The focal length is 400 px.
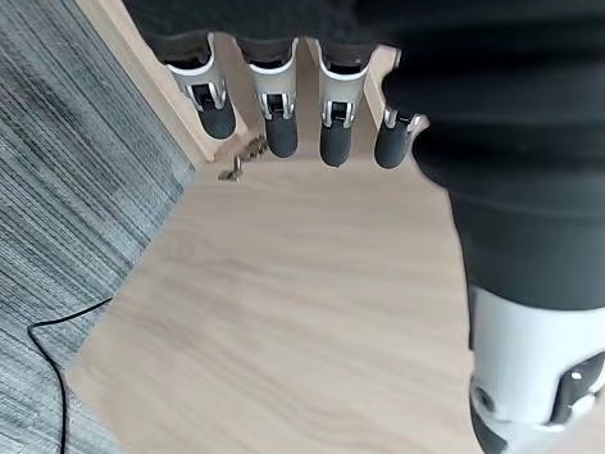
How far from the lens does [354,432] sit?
11.80 inches

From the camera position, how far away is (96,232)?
2.172 ft

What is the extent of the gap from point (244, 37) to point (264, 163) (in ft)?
1.792

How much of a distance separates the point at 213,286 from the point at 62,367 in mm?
345

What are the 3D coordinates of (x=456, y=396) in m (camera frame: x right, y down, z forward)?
(0.110, 0.121, 0.277)

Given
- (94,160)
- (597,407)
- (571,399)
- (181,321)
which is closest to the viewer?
(571,399)

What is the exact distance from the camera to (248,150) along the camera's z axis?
2.221ft

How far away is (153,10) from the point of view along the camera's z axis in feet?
0.265

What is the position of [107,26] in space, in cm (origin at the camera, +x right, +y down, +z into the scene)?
(-28.4, -29.0, 61.3)

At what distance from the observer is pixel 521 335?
0.066m

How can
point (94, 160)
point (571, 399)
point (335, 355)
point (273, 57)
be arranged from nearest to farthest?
point (571, 399)
point (273, 57)
point (335, 355)
point (94, 160)

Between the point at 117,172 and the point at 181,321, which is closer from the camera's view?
the point at 181,321

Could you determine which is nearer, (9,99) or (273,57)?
(273,57)

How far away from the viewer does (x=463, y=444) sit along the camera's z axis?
257 mm

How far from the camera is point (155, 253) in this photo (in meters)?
0.635

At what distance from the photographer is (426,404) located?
0.285 metres

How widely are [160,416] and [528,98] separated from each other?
1.527 feet

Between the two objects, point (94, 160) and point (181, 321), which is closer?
point (181, 321)

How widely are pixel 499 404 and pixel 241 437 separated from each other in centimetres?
32.8

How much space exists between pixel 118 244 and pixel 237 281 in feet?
1.027

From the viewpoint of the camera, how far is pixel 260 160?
2.082 feet

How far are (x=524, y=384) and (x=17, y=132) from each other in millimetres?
693

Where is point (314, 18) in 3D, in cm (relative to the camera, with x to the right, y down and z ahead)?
(0.2, -3.4, 7.0)
